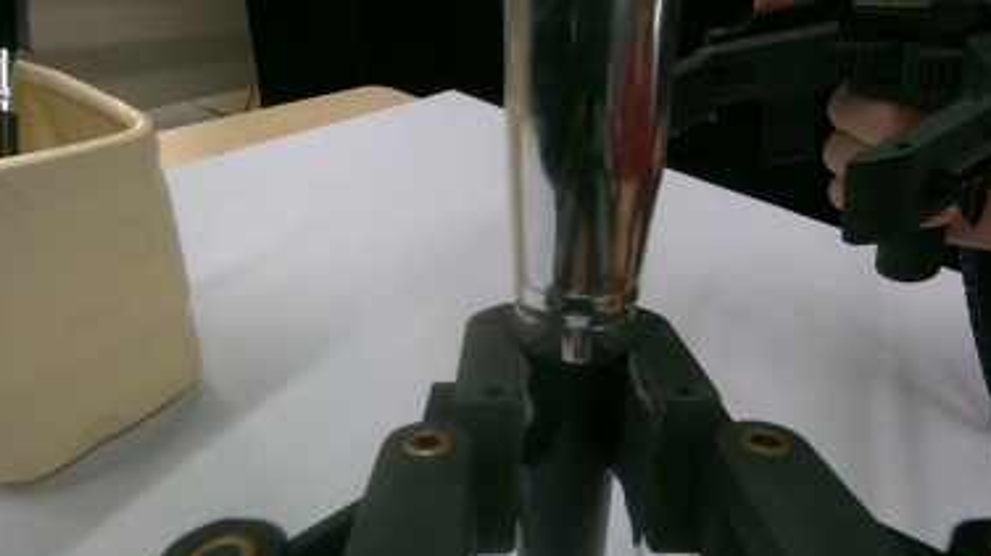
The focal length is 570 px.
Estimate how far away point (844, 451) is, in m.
0.265
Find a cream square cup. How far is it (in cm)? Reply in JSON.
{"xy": [72, 322], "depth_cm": 16.8}
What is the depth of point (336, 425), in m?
0.229
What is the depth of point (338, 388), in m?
0.245
